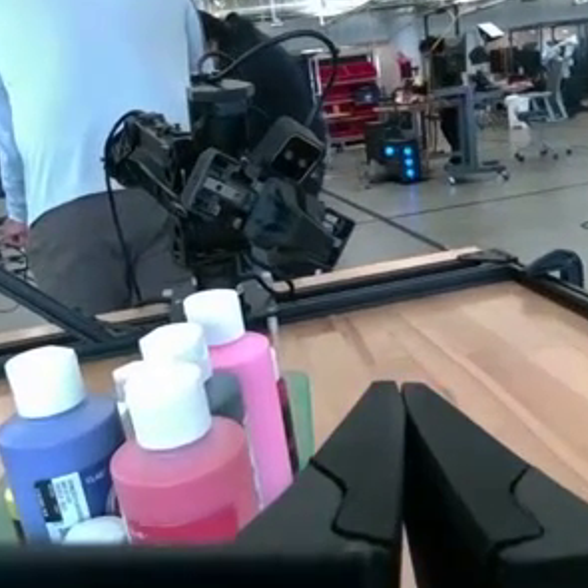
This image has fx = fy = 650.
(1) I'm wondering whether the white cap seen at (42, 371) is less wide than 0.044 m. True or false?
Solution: True
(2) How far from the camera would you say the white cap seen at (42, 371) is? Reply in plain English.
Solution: Along the camera's viewing axis, the white cap seen at (42, 371) is 0.263 m out.
